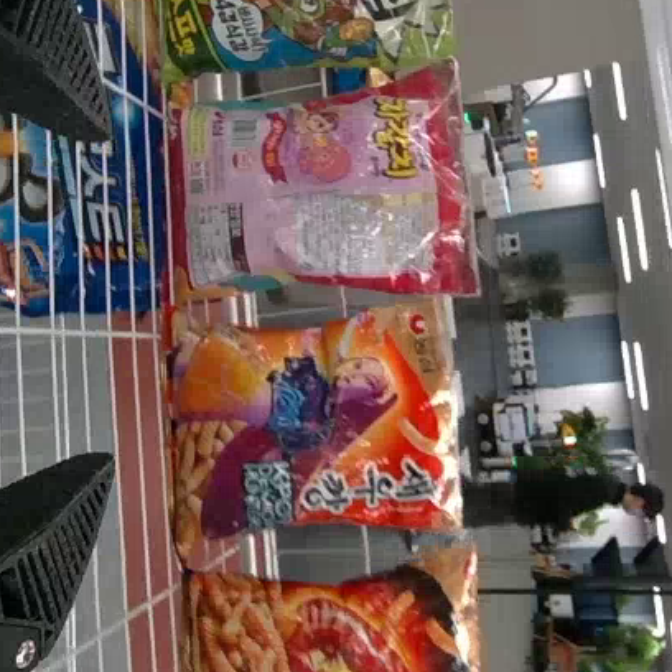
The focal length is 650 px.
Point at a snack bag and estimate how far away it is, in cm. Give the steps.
Location: (397, 631)
Endpoints: (186, 620), (476, 620)
Size in pixels = 476 - 186 = 290 px
Physical size ≈ 20.0 cm
Depth = focal length * physical size / size in pixels = 650 * 20.0 / 290 = 44.8 cm
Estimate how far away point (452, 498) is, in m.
0.46
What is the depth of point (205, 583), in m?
0.42
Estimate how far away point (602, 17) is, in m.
1.81
